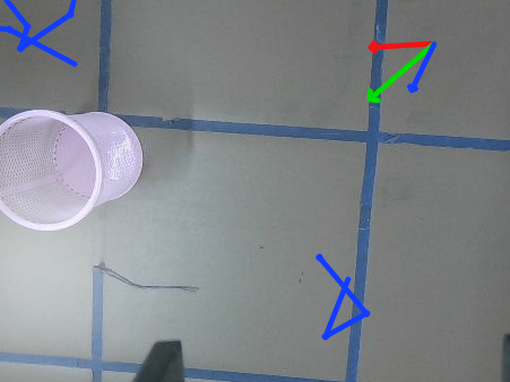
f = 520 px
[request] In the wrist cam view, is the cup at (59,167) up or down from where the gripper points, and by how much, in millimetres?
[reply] 21 millimeters up
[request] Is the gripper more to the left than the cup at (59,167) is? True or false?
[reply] false
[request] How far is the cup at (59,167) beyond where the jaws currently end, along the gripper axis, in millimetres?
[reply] ~329 millimeters
